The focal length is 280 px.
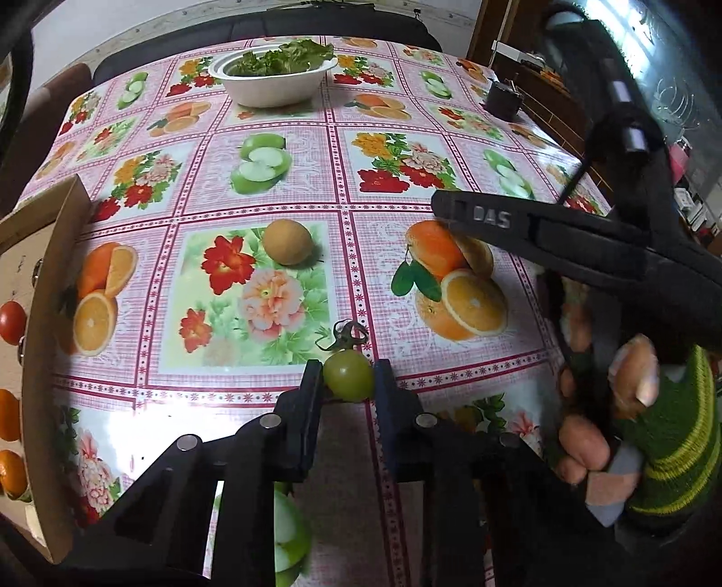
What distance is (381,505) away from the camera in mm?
99

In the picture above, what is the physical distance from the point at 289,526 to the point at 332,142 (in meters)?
0.274

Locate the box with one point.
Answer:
[49,316]

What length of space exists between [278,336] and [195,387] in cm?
5.1

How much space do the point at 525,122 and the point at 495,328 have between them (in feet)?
1.442

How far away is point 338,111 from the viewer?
10.08 inches

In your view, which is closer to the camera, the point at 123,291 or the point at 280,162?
the point at 123,291

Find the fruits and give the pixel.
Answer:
[11,316]

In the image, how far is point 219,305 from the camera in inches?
5.55

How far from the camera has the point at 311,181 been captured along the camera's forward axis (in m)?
0.194

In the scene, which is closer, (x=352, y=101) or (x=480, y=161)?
(x=480, y=161)

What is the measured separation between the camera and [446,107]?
31.2 centimetres

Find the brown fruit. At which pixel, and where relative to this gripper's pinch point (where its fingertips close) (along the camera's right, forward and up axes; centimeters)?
(287, 241), offset (-3.1, 1.1, 6.3)

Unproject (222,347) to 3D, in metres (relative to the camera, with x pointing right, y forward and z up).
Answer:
(-0.063, 0.130, -0.026)

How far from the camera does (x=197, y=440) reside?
66 millimetres

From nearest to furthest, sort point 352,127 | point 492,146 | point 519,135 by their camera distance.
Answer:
point 352,127
point 492,146
point 519,135

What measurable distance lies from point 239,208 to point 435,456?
18.2 cm

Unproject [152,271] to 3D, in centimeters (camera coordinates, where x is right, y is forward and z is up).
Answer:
(-12.4, 14.6, 1.6)

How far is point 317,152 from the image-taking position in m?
0.213

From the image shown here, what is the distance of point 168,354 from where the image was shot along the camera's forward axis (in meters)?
0.123

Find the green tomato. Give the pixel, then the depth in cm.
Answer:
(349,384), 11.2 cm

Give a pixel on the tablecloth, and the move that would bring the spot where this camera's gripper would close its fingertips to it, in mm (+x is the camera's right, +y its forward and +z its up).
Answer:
[406, 148], offset (56, 101, 174)
